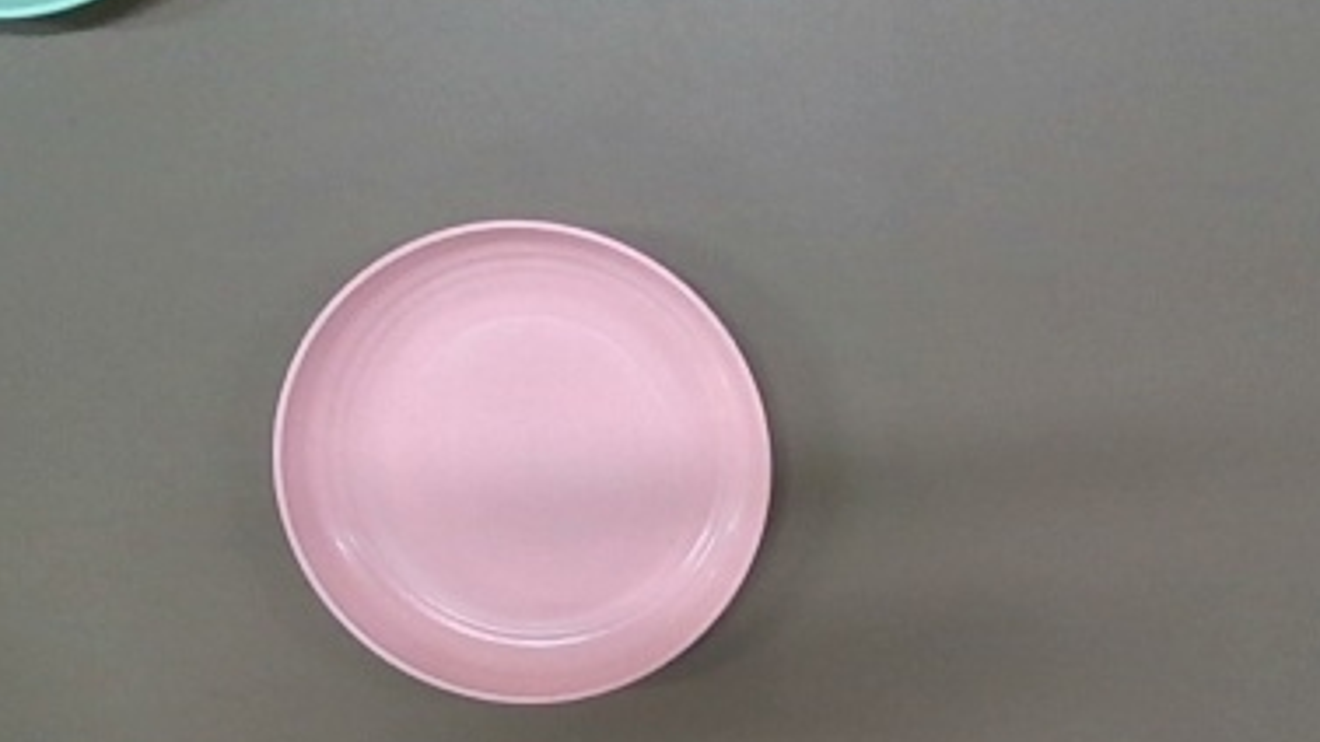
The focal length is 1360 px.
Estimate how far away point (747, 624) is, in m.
0.580
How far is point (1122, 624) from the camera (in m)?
0.583
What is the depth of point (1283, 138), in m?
0.545
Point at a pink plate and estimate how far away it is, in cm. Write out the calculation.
Position in the image: (519, 463)
Edge pixels: (274, 462), (772, 462)
Apparent size = 772 - 274 = 498 px
True size ≈ 19.7 cm
Depth = focal length · true size / apparent size = 1360 · 19.7 / 498 = 53.8 cm
